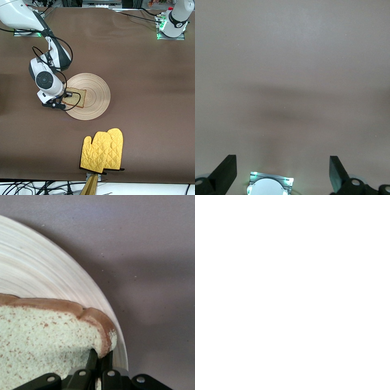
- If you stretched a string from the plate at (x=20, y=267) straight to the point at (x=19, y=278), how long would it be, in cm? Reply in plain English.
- A straight line from the plate at (x=20, y=267) to the point at (x=19, y=278) would be 1.0 cm long.
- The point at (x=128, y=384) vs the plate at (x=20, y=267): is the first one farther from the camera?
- no
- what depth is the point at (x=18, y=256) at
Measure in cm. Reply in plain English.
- The distance from the camera to the point at (x=18, y=256) is 15.3 cm.
